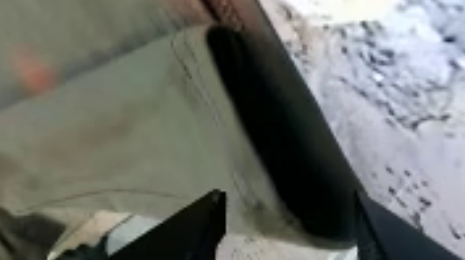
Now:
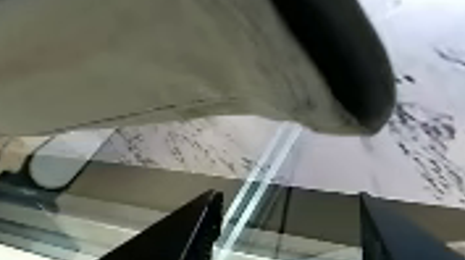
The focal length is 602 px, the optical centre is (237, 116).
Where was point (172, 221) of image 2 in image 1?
on the gripper
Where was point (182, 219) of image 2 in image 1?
on the gripper
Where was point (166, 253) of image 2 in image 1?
on the gripper
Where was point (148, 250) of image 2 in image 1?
on the gripper
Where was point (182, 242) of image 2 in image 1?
on the gripper
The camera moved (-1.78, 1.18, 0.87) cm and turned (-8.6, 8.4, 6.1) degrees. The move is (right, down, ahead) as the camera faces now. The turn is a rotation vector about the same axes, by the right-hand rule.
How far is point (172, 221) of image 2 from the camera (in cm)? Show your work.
In image 1: it moves with the camera, so can't triangulate
Estimated depth: about 14.2 cm
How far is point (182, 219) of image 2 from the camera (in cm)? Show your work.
In image 1: it moves with the camera, so can't triangulate
Estimated depth: about 14.3 cm
